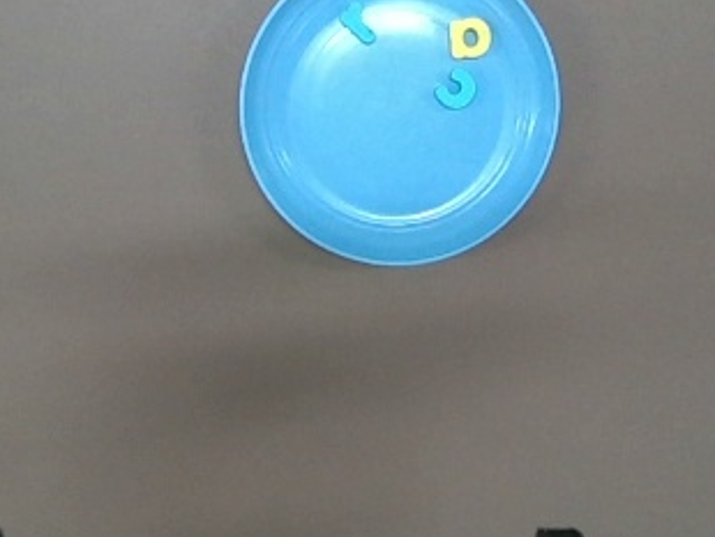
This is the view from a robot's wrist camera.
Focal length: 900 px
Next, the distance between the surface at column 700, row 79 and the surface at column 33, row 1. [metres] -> 0.428 m.
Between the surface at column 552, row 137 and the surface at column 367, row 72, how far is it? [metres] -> 0.122 m.
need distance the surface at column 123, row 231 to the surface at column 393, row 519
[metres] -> 0.275 m.
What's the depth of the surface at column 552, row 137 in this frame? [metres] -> 0.555 m.
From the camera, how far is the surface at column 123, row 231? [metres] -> 0.580 m.
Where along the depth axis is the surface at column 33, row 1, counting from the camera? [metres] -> 0.541 m.
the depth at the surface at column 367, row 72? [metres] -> 0.557 m.
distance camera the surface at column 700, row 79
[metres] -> 0.577 m.
